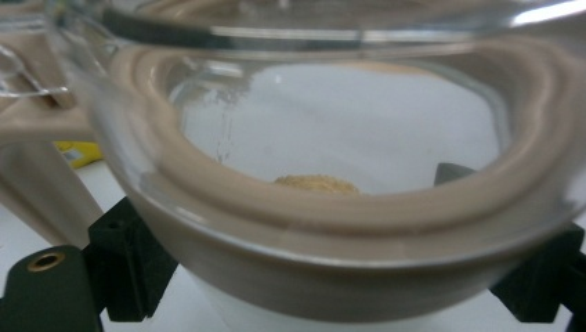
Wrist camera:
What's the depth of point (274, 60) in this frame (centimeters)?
26.6
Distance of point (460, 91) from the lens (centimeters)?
24.6
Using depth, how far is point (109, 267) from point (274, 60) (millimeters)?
235
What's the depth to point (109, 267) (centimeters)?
6.2
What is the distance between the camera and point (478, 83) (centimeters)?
24.9
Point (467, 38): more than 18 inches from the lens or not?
no
